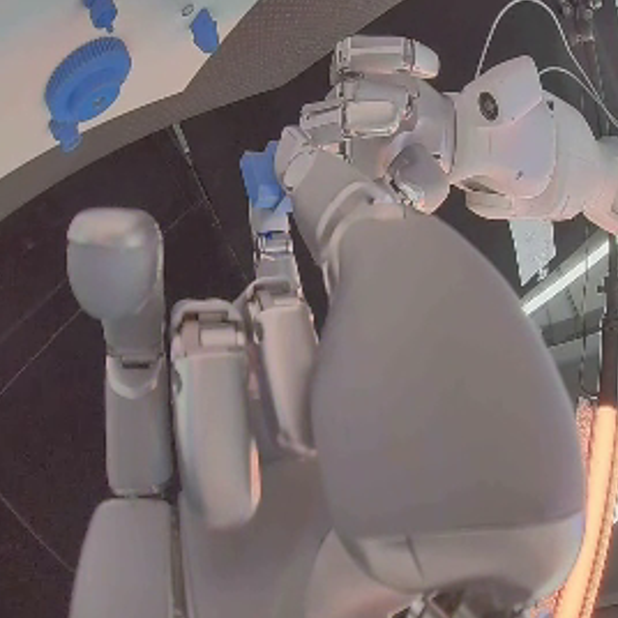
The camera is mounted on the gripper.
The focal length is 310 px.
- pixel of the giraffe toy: Not visible.
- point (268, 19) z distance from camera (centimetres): 28.1
